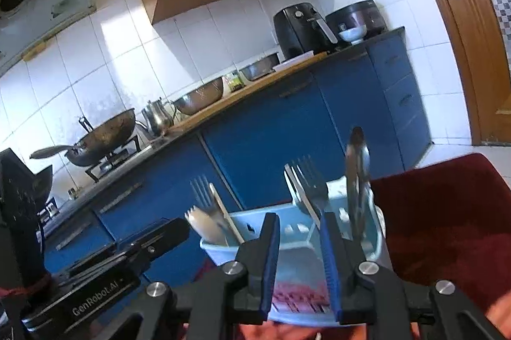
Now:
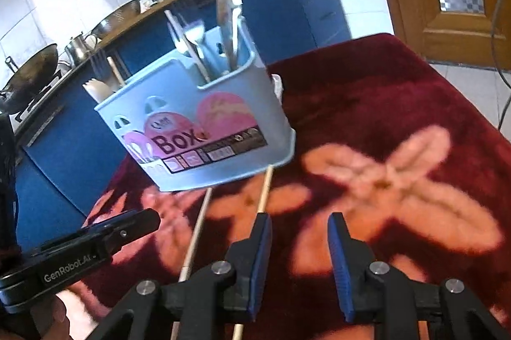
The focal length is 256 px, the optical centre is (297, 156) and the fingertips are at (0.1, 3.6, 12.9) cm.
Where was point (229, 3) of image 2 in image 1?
[358, 172]
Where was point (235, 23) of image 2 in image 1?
[364, 195]
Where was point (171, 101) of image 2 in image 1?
[299, 278]
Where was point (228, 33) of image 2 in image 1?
[355, 204]
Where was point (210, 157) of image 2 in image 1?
[322, 309]
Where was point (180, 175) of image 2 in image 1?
[287, 314]
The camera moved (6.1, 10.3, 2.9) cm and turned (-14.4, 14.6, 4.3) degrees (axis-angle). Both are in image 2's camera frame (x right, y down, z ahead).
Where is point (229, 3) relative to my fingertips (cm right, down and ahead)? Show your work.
Match in image 1: (358, 172)
Lens distortion: too large to triangulate
Estimated depth: about 20.6 cm
Right of the camera: about -6.5 cm
Down from the camera: about -14.6 cm
From the fingertips = (right, down, depth) - fingertips = (-6.5, -14.6, 20.6) - (0.1, 3.6, 12.9) = (-6.6, -18.2, 7.7) cm
Would closing now pinch that exact spot? no
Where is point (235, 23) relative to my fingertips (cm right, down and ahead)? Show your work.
Match in image 1: (364, 195)
Lens distortion: too large to triangulate
Estimated depth: about 21.3 cm
Right of the camera: about -5.9 cm
Down from the camera: about -12.5 cm
From the fingertips = (right, down, depth) - fingertips = (-5.9, -12.5, 21.3) - (0.1, 3.6, 12.9) = (-6.0, -16.1, 8.4) cm
Would closing now pinch that exact spot? no
